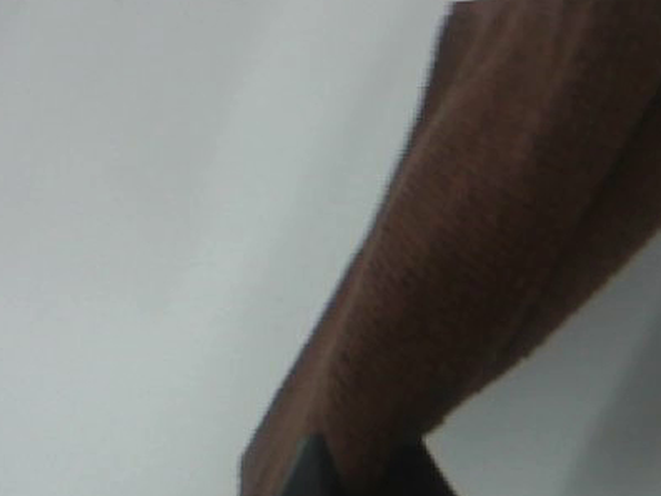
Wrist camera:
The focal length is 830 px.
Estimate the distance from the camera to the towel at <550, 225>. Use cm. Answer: 10.0 centimetres.
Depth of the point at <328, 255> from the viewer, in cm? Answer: 34.9 centimetres.
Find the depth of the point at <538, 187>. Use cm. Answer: 9.9 centimetres.
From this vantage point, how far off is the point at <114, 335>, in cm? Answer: 35.6 centimetres.
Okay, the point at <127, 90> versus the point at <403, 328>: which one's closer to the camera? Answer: The point at <403, 328>.
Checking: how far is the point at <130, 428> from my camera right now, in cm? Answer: 35.1 centimetres.
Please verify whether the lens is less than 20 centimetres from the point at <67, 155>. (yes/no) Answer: No.
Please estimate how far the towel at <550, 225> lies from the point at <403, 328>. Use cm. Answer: 2.2 centimetres.
